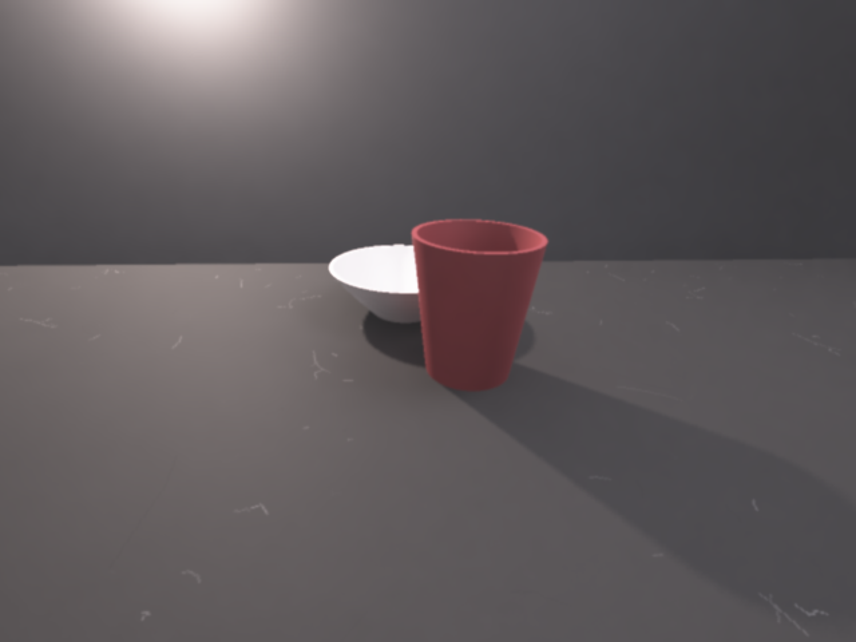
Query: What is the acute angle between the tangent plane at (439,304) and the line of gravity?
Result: 8 deg
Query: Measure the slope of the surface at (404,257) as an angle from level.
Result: 52 deg
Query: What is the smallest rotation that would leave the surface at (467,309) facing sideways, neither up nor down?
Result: 8 deg
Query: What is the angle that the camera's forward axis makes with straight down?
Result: 65 deg
